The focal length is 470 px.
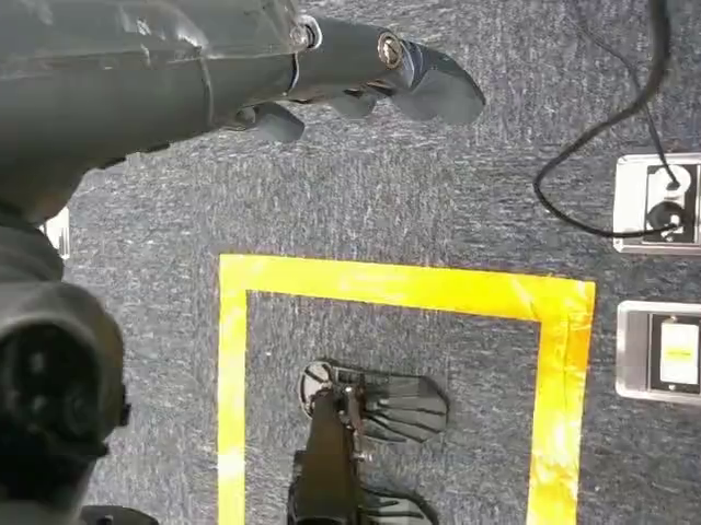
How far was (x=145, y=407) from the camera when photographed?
3.256 feet

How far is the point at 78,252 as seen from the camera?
41.09 inches

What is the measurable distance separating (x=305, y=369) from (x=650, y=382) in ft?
1.65

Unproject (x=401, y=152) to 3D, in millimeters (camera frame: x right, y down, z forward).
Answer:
(75, -160, 687)

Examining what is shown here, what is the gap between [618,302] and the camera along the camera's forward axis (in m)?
0.57

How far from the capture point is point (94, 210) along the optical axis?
39.58 inches

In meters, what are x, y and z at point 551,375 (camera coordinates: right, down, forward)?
(0.267, 0.151, 0.612)

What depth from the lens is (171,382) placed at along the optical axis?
0.95m

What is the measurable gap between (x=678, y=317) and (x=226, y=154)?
720mm

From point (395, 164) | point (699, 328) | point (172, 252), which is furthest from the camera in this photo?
point (172, 252)

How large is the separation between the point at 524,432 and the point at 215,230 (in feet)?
1.99

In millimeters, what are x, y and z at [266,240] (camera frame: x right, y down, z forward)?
(-141, -38, 809)

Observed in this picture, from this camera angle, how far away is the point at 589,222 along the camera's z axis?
0.58 meters

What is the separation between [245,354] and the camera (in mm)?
853

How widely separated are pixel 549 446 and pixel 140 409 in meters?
0.81

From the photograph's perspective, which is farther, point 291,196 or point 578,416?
point 291,196

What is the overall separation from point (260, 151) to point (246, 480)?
23.71 inches

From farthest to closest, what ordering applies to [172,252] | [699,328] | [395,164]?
[172,252] → [395,164] → [699,328]

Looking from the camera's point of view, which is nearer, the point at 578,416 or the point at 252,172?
the point at 578,416

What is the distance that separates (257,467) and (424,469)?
0.33 metres

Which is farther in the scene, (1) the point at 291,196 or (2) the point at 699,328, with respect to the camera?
(1) the point at 291,196

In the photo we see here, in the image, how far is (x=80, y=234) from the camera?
3.383 ft

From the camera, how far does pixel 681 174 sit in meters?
0.53
